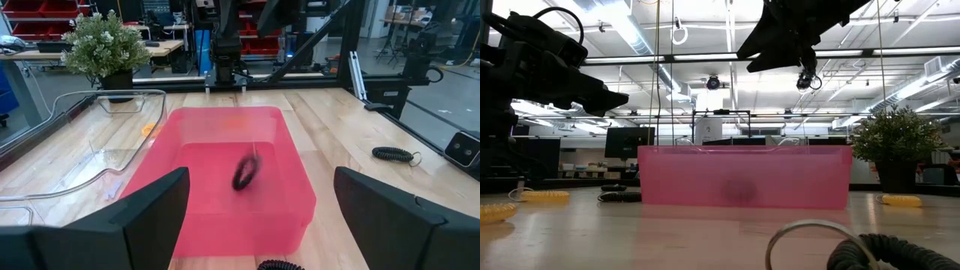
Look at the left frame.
Query: Is it more than 90 centimeters from the camera to the black spring keychain located at (243, 172)? Reply YES or NO.
Result: NO.
Query: How far from the camera would you say the surface at (21, 99) is? Round it.
Result: 268 centimeters.
Query: Find the difference in distance from the camera, the surface at (68, 81) versus the surface at (342, 40). Round it.
Result: 256 centimeters.
Query: Estimate the distance between the camera and the surface at (144, 248). Round it.
Result: 7 centimeters.
Query: Give me the depth of the surface at (420, 122). Round it.
Result: 261 centimeters.
